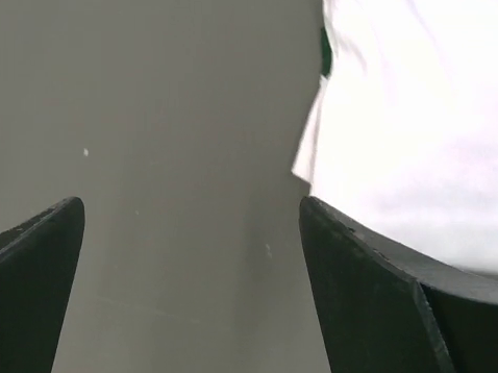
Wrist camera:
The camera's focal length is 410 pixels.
**Question:** Sideways distance, fingertips to the white t-shirt located at x=430, y=127? No need to be exact. Don't use digits.
**Answer:** Right one hundred sixty-four millimetres

**Question:** Along the direction of approach, how far does the white t-shirt located at x=430, y=127 lie ahead of the tips? No need to be exact. Don't use digits.
**Answer:** One hundred thirteen millimetres

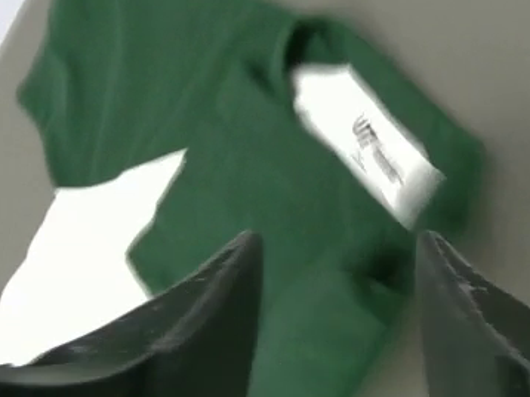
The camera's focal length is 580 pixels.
**Question:** Sideways distance, fingertips to the green cloth located at x=221, y=123? No need to be exact. Don't use digits.
**Answer:** Left eighty-two millimetres

**Question:** Along the direction of approach, how far does the green cloth located at x=221, y=123 lie ahead of the tips? No need to be exact. Don't use digits.
**Answer:** One hundred eighty-four millimetres

